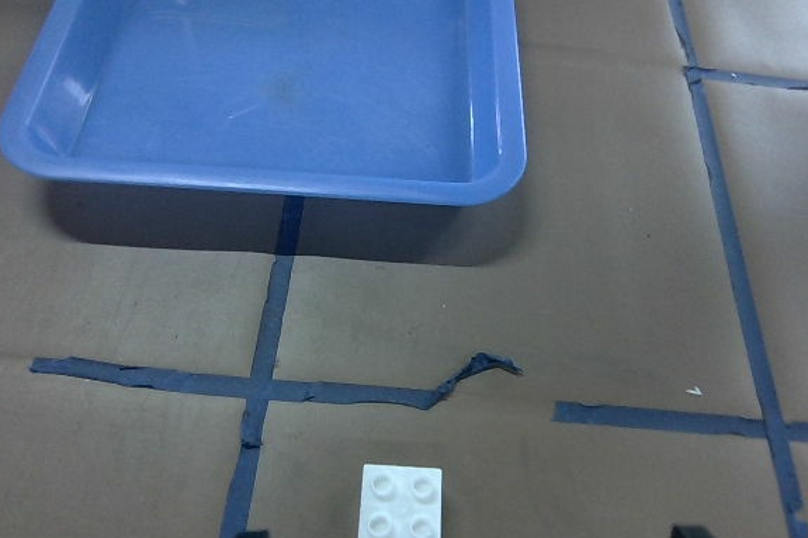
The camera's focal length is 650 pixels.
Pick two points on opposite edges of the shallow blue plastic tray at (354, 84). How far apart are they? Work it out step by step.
Actual span: about 26.1 cm
Edges: (16, 88), (519, 88)
Apparent span = 519 - 16 = 503 px
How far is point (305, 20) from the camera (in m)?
0.419
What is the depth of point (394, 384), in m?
0.298
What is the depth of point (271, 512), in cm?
26.6
